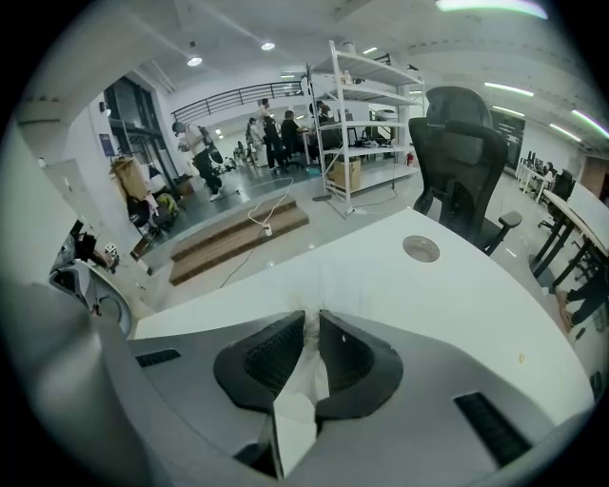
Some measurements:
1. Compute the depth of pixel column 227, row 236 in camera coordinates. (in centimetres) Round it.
168 centimetres
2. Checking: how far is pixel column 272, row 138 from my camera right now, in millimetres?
2596 millimetres
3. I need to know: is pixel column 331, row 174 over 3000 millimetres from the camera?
no
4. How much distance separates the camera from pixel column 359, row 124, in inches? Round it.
55 inches
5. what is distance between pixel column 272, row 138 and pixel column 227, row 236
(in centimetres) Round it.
233 centimetres
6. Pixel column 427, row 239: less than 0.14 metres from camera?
no
